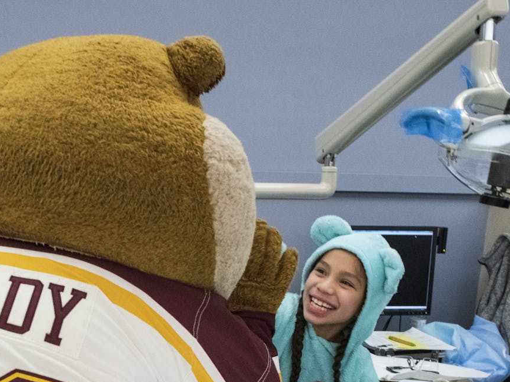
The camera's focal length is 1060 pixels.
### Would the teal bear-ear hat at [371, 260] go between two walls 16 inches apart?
Yes.

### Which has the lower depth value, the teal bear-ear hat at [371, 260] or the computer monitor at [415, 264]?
The teal bear-ear hat.

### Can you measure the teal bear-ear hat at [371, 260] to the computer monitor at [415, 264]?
116.9 centimetres.

